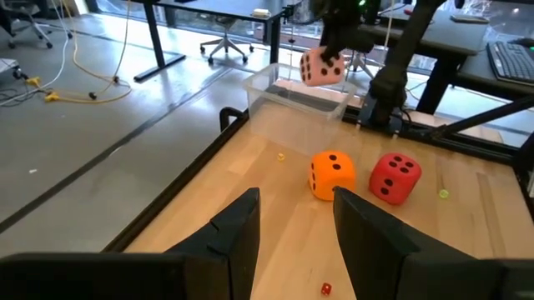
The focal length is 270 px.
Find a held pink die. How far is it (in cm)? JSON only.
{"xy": [320, 67], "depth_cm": 57.0}
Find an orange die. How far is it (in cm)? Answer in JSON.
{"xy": [333, 173], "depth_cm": 53.3}
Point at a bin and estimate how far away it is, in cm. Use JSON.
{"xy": [292, 87], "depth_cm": 79.0}
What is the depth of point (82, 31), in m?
3.869
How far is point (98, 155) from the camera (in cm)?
195.2
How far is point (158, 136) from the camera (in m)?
2.145
